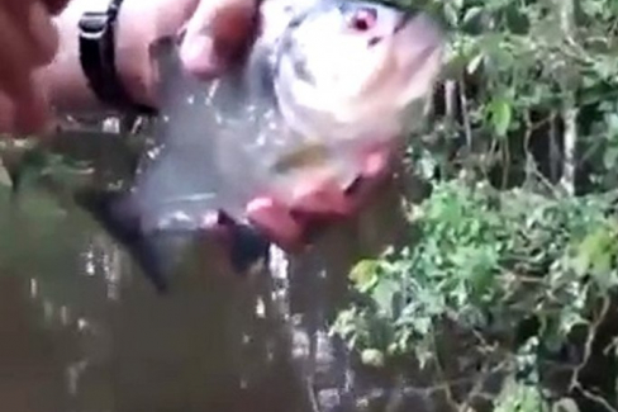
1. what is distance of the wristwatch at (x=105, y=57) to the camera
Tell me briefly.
Relative to the camera, the wristwatch at (x=105, y=57) sits at a depth of 137.6 centimetres.
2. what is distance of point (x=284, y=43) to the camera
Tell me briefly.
Relative to the camera, point (x=284, y=43) sits at a depth of 137.9 centimetres.
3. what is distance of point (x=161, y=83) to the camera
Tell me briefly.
Relative to the camera, point (x=161, y=83) sits at a depth of 140.2 centimetres.
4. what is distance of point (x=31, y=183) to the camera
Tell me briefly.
Relative to the camera, point (x=31, y=183) sits at a depth of 179.9 centimetres.
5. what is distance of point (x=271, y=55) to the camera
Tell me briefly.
Relative to the camera, point (x=271, y=55) sits at a depth of 137.8 centimetres.
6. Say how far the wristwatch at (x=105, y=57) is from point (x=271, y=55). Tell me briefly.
The distance of the wristwatch at (x=105, y=57) from point (x=271, y=55) is about 8.8 centimetres.
